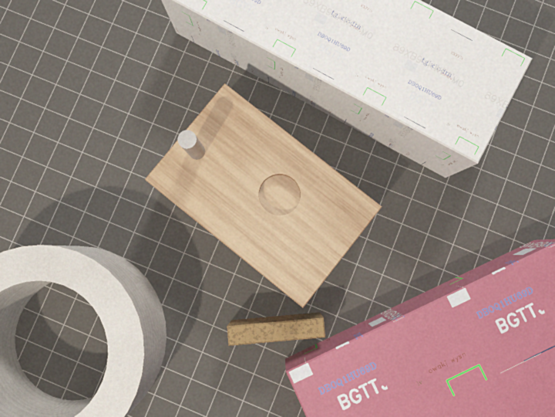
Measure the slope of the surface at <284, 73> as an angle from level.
90°
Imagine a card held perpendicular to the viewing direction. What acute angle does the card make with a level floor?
5°
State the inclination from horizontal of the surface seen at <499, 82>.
0°
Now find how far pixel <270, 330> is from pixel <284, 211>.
69 millimeters
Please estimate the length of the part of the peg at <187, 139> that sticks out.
28 millimeters
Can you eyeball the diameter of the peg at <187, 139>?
9 millimeters
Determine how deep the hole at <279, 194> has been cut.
5 millimeters
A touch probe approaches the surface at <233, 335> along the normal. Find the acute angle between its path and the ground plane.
90°
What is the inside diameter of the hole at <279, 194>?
23 millimeters
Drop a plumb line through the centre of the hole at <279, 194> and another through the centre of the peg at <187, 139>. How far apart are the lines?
52 millimeters
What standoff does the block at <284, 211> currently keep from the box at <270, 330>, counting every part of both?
8 millimeters
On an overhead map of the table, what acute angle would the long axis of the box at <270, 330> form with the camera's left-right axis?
5°
